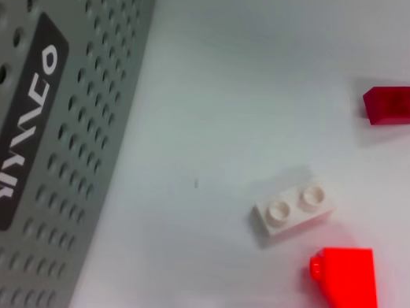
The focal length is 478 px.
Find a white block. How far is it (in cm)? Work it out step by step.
Pixel: (291, 206)
Opposite edges: (261, 221), (327, 193)
Size in the image = √((327 − 261)² + (221 − 193)²) = 72 px
Real size ≈ 3.0 cm
Distance = focal length × real size / size in the image = 478 × 3.0 / 72 = 19.9 cm
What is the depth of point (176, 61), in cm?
24.5
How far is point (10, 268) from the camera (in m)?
0.140
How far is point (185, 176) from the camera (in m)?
0.224
